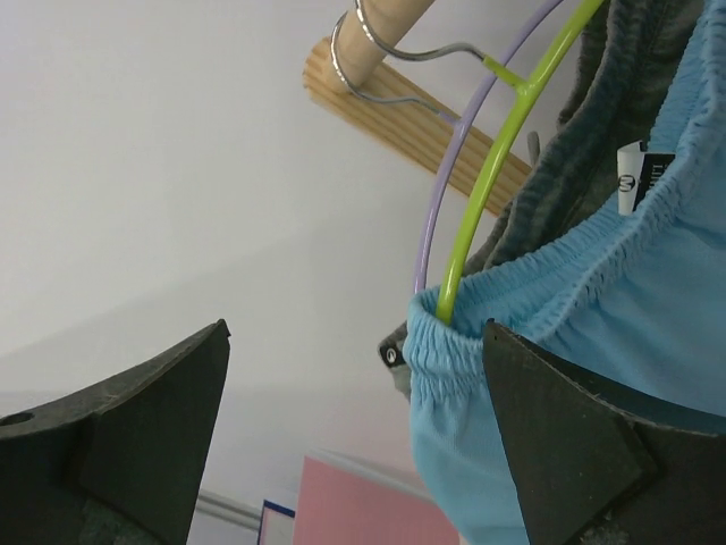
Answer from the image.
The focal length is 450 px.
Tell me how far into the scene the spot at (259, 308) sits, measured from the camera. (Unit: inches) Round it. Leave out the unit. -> 22
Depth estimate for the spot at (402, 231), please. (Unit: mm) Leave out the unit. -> 487
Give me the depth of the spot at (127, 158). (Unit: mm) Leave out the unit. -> 465
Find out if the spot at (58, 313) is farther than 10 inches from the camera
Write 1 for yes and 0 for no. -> 1
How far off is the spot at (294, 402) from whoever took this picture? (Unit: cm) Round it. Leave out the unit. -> 68
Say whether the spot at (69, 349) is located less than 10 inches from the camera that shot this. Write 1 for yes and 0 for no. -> 0
